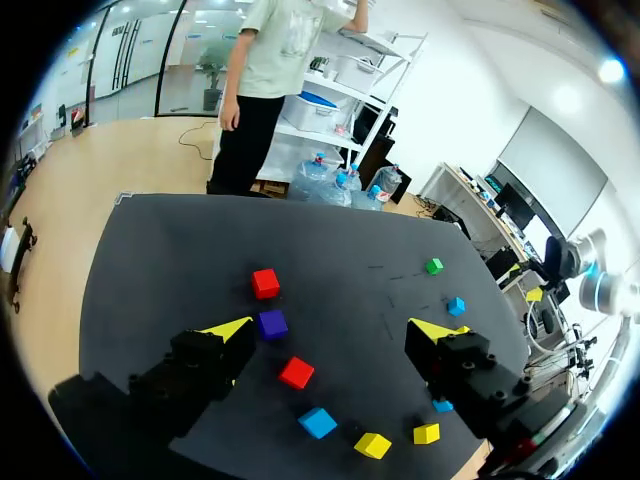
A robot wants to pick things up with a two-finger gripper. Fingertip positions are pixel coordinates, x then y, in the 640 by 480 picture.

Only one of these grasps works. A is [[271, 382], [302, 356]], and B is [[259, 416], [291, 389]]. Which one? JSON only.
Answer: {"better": "A", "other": "finger_hits_object"}

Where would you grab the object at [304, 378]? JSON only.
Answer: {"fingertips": [[275, 362], [310, 384]]}

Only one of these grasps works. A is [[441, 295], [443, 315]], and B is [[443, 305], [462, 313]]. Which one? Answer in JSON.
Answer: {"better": "B", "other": "misses"}

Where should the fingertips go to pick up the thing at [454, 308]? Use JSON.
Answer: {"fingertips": [[450, 297], [451, 317]]}

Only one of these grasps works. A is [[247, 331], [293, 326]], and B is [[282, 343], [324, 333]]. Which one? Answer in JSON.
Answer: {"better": "A", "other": "finger_hits_object"}

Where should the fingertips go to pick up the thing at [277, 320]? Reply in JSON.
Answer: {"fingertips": [[251, 331], [288, 324]]}

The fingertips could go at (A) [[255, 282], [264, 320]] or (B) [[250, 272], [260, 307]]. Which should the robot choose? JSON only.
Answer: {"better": "B", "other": "finger_hits_object"}

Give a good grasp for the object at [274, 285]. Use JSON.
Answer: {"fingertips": [[242, 294], [283, 281]]}

